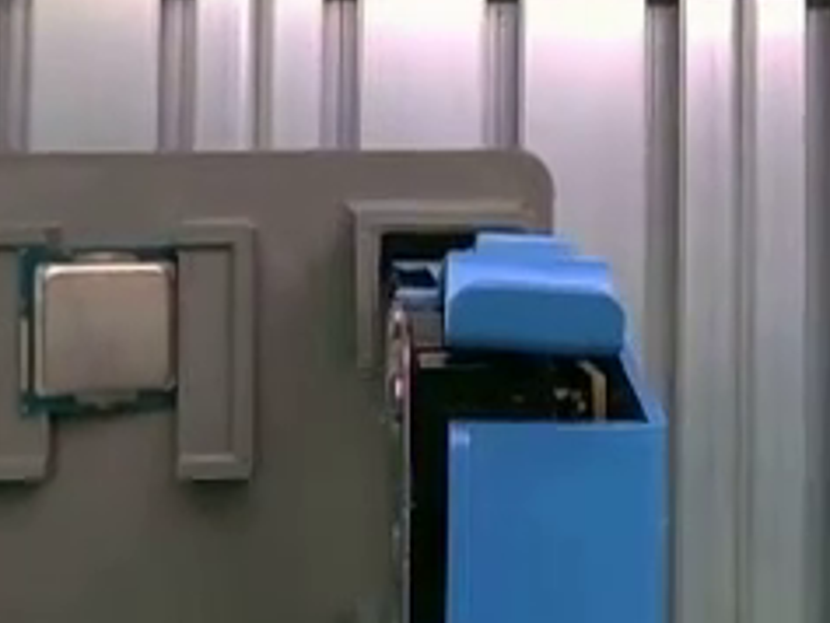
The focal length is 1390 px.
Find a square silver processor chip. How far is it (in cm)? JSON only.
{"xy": [103, 327], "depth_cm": 31.7}
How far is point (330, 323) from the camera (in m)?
0.328
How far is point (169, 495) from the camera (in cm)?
32.5
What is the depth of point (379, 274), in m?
0.319
